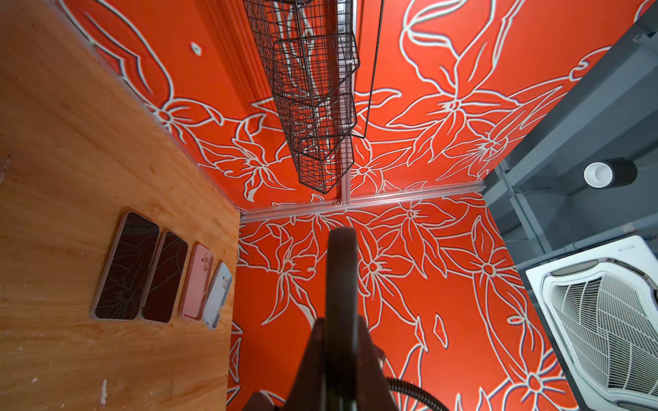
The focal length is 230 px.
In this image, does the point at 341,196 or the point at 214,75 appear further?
the point at 341,196

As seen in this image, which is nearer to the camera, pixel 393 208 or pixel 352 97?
pixel 352 97

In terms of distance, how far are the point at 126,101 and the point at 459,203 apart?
1.00 m

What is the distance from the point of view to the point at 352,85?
45.2cm

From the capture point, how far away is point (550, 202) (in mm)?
2499

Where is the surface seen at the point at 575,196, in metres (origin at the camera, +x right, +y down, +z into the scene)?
(2.584, -0.007, 2.470)

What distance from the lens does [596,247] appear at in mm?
1547

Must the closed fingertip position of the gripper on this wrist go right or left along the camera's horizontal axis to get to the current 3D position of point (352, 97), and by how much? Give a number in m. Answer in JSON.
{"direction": "right", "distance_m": 0.036}

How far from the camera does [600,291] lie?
153.7 cm

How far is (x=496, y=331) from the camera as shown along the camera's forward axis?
70.2 cm

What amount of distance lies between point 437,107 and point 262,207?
65.6 centimetres

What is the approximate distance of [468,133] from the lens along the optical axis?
0.65 meters

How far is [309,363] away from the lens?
6.9cm

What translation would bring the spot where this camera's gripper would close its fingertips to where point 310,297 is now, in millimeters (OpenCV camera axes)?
(-80, 263, 679)

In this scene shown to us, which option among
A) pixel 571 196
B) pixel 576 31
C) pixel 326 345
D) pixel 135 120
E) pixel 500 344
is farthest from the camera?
pixel 571 196

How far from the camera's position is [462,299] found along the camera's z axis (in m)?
0.75

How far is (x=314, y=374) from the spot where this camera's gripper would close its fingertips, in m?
0.03

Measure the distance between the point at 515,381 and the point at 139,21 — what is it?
1128 mm

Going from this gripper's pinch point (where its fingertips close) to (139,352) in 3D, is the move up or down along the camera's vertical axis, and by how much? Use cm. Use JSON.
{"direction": "down", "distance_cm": 17.8}

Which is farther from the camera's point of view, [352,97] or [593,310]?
[593,310]

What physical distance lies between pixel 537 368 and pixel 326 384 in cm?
92.1

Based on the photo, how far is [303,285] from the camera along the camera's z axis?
2.598 ft

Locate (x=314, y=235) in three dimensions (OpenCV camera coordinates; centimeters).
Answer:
(-7.5, 13.1, 86.9)

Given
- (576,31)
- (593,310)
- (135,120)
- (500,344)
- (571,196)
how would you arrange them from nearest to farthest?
(135,120)
(576,31)
(500,344)
(593,310)
(571,196)

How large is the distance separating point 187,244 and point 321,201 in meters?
0.49

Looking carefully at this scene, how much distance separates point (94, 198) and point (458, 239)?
948mm

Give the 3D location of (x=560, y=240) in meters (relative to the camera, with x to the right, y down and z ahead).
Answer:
(2.270, 0.403, 2.320)
